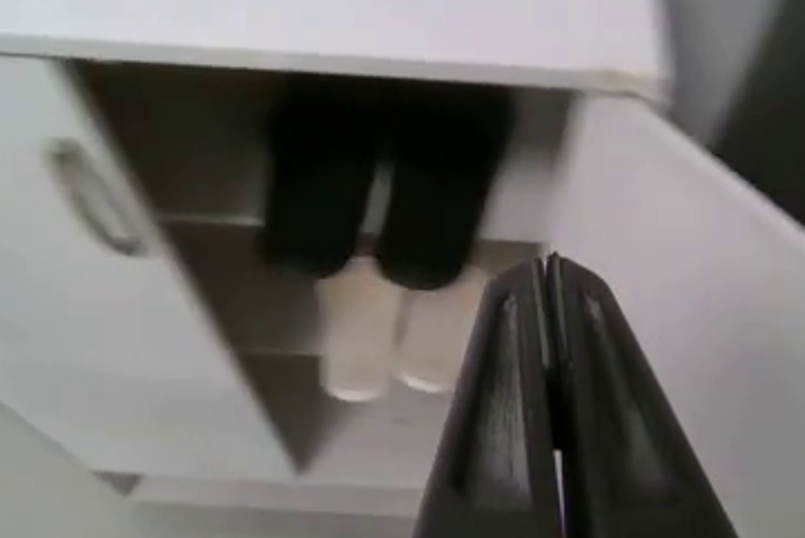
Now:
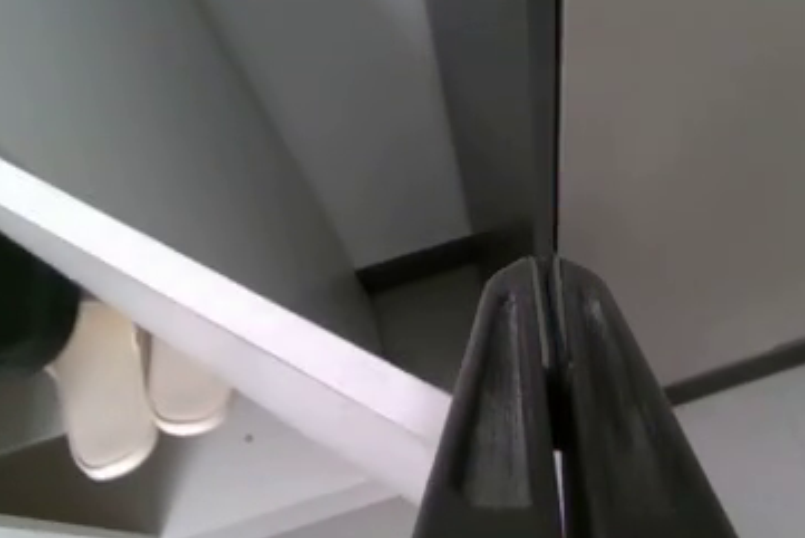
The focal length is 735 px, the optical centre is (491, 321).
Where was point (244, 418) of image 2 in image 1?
[406, 402]
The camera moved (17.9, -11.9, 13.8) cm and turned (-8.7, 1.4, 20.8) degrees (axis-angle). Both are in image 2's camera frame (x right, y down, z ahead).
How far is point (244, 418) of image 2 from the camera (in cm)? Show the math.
Match in image 1: (406, 402)
Lens distortion: small
Without the rotation = (406, 402) rotated by (8.7, -1.4, -20.8) degrees = (403, 321)
Disparity in x = 403 − 244 = 159 px
Pixels from centre = 403 − 491 = -88 px
Depth = (focal length × move right − pixels from centre × move ahead) ÷ disparity = (735 × 17.9 − (-88) × 13.8) ÷ 159 = (13156.5 − (-1214.4)) ÷ 159 = 14370.9 ÷ 159 = 90.4 cm
